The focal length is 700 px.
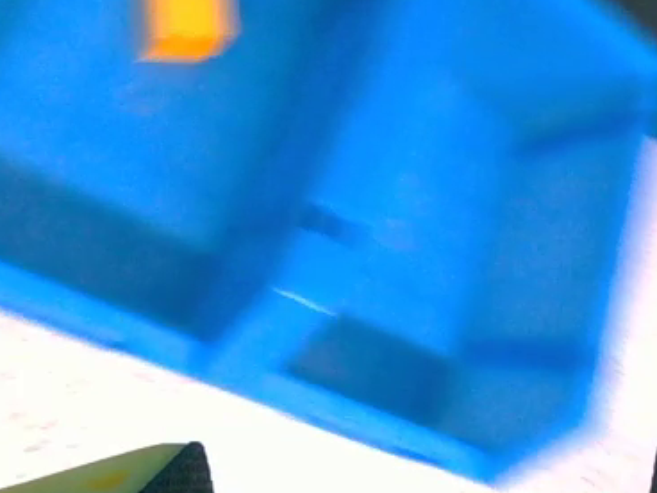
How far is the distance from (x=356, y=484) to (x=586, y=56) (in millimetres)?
261

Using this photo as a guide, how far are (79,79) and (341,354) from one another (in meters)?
0.19

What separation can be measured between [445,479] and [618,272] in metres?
0.16

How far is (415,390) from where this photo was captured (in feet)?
1.28

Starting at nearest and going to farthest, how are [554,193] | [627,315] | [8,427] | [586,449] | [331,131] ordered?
[331,131] → [8,427] → [554,193] → [586,449] → [627,315]

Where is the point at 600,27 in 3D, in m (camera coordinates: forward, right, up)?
(0.336, 0.139, 0.112)

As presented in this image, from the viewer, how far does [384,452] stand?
384 millimetres

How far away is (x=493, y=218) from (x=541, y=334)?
100 millimetres

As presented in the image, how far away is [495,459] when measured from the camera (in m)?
0.34

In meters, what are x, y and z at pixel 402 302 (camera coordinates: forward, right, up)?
(0.394, 0.043, -0.032)

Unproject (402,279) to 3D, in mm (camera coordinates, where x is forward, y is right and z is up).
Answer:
(396, 43, -19)

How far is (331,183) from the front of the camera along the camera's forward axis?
0.26 m

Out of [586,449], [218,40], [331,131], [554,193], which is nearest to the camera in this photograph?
[331,131]

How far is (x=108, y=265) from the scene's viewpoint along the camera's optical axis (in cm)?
33.3

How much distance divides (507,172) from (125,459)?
377mm

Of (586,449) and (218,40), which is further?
(586,449)

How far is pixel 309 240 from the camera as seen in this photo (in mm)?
256

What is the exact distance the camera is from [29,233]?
32.2cm

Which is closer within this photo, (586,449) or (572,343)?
(572,343)

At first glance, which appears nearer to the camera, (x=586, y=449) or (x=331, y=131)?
(x=331, y=131)

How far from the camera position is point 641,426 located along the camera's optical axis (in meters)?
0.47

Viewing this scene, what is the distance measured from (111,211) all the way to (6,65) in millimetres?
78

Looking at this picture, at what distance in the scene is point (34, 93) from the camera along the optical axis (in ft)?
1.08
